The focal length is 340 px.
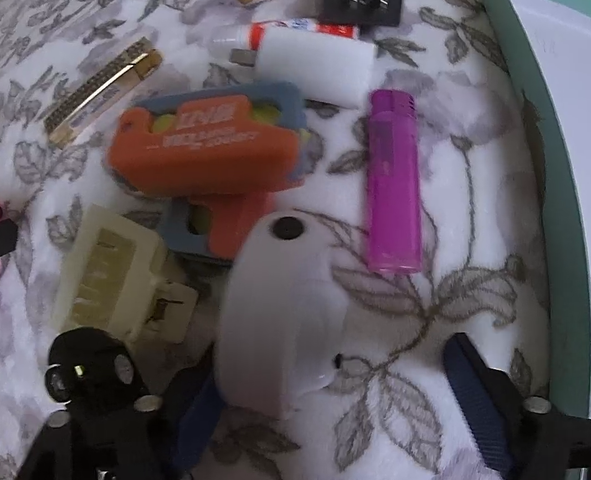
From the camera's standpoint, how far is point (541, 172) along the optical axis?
11.6cm

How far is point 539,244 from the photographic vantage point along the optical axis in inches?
4.57

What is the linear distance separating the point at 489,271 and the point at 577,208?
1.70 inches

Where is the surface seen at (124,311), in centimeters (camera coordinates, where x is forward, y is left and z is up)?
(10.6, 6.0, -2.4)

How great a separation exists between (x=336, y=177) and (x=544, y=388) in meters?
0.123

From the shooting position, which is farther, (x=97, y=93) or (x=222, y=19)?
(x=222, y=19)

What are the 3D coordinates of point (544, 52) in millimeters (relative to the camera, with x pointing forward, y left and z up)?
(142, -145, 116)

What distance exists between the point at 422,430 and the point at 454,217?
0.083m

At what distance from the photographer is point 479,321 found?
0.368ft

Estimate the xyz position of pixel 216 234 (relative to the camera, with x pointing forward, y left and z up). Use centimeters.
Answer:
(11.4, 2.7, 0.2)

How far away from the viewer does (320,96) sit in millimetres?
118

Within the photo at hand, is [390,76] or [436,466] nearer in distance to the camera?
[436,466]

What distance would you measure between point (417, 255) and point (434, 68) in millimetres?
102

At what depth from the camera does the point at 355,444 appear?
105 mm

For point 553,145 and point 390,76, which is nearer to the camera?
point 553,145

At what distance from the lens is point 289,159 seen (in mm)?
96

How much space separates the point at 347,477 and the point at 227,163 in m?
0.115

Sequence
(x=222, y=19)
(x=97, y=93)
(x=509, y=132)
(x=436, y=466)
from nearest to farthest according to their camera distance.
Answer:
(x=436, y=466) < (x=509, y=132) < (x=97, y=93) < (x=222, y=19)

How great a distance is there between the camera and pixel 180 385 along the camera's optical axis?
0.279 ft

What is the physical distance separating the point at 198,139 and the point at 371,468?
12.7 centimetres

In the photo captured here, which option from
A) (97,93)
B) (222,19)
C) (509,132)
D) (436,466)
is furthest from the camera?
(222,19)

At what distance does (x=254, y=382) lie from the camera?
7.9 centimetres

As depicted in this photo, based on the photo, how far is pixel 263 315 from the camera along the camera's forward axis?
79 mm
